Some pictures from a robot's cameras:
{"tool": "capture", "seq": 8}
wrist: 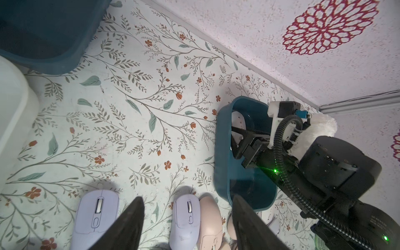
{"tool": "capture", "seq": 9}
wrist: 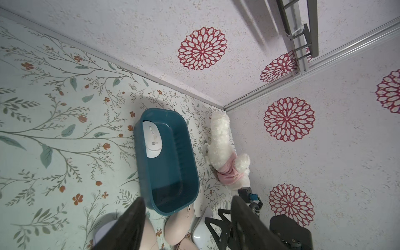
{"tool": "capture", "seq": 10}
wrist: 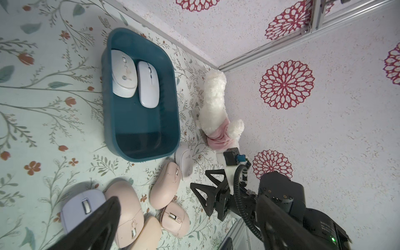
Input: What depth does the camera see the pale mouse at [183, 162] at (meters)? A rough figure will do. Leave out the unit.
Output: 0.40
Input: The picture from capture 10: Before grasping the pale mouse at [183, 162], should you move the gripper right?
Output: nope
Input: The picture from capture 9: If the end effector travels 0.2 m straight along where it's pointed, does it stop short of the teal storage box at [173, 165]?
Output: yep
